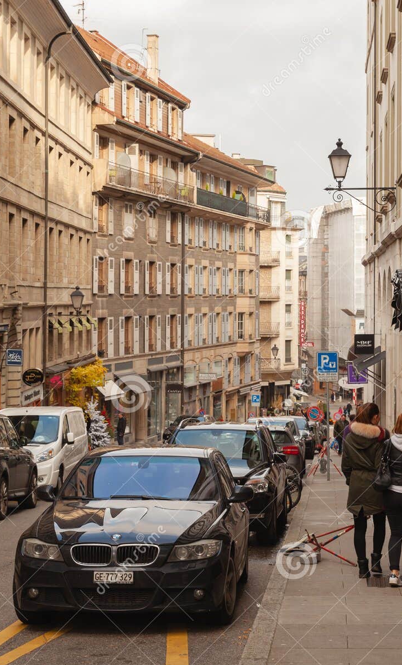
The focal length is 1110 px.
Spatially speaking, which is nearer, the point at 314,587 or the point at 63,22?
the point at 314,587

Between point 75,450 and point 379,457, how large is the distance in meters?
13.9

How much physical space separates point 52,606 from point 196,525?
52.4 inches

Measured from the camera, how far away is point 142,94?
59.1m

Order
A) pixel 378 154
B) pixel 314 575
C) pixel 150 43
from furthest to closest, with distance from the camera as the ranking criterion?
pixel 150 43 → pixel 378 154 → pixel 314 575

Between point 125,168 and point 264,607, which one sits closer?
point 264,607

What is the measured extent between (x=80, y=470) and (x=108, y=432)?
130 feet

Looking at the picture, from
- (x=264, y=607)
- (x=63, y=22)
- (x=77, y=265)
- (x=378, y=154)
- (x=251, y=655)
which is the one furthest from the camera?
(x=77, y=265)

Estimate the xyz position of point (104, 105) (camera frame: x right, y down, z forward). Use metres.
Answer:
(-4.71, -11.09, 54.42)

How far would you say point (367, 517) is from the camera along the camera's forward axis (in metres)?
11.5

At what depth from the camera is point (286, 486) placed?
18.1 meters

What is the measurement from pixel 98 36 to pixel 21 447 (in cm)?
4456

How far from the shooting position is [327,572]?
12.1 meters

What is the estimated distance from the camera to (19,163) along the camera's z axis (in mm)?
36847

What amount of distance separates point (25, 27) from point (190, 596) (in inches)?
1272

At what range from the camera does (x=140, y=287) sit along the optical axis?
58401 mm

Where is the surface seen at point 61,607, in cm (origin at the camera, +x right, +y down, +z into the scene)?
(-112, 220, 893)

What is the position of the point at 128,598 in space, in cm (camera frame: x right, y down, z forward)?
(-58, 212, 889)

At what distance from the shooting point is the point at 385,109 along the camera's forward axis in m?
30.0

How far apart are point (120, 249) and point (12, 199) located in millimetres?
20607

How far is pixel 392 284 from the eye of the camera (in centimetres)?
2694

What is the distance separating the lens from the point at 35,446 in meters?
22.8

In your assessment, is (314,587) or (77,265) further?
(77,265)
